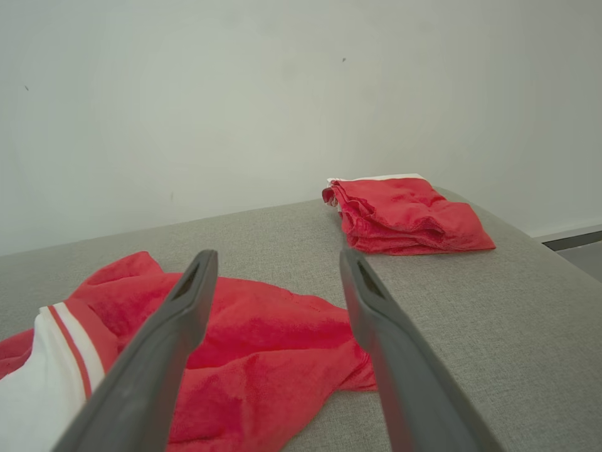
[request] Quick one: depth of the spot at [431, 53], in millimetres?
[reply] 580 mm
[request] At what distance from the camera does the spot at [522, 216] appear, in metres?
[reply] 0.78 m
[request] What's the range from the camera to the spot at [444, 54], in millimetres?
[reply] 585 mm
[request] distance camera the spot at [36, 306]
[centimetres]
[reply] 31 cm
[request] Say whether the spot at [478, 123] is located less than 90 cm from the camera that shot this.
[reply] yes
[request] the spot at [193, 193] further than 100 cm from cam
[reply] no
